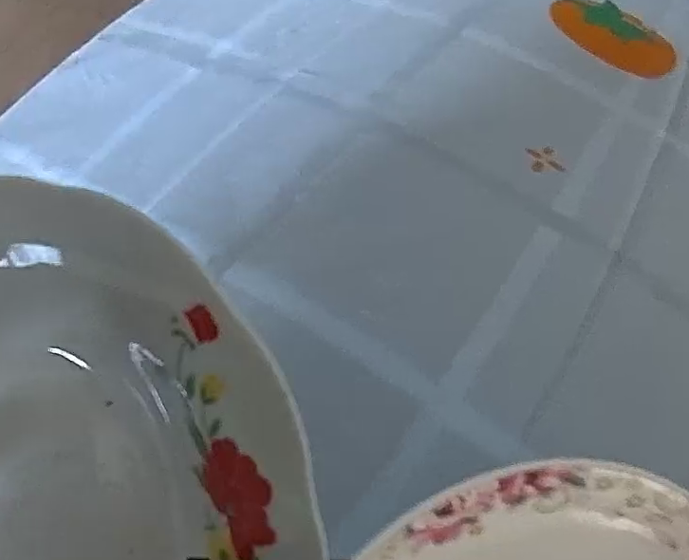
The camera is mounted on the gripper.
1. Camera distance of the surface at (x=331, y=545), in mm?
178mm
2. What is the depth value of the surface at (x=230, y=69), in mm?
310mm
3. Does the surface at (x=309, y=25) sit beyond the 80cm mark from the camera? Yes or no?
no
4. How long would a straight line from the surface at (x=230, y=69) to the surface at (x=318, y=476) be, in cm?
23cm
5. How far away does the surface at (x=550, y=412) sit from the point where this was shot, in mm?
202mm
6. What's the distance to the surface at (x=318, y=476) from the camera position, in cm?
19cm
